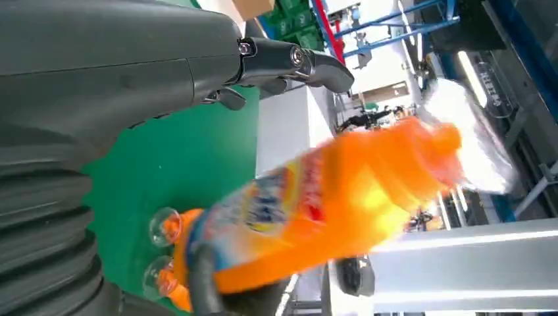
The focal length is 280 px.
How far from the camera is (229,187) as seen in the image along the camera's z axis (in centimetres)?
75.8
